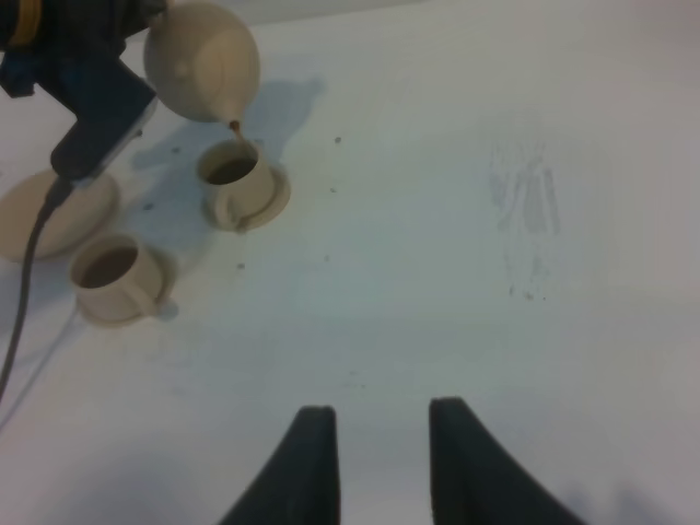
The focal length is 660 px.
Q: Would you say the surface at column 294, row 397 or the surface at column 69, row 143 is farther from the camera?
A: The surface at column 294, row 397.
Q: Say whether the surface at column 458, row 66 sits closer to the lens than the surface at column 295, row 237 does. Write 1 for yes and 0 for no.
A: 0
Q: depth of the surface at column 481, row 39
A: 64.8 centimeters.
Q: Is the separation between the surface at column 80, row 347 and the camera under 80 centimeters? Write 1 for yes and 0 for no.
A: 1
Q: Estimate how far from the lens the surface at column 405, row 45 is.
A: 66.5 centimeters.
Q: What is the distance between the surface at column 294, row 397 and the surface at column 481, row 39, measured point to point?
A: 41.2 centimeters.
